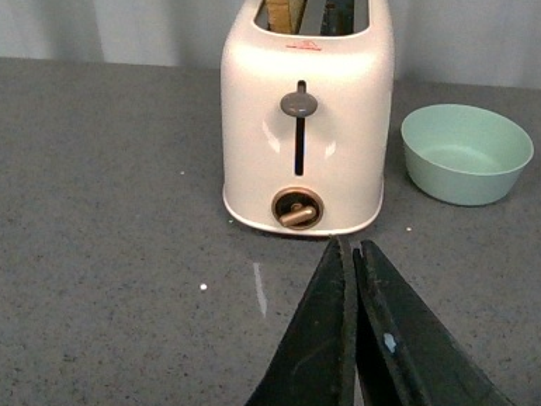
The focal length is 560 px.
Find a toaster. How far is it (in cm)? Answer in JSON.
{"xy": [305, 96], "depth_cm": 36.0}
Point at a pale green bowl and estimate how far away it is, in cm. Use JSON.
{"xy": [468, 153], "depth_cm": 56.6}
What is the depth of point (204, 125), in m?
0.610
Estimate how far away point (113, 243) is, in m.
0.447
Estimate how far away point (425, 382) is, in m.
0.065
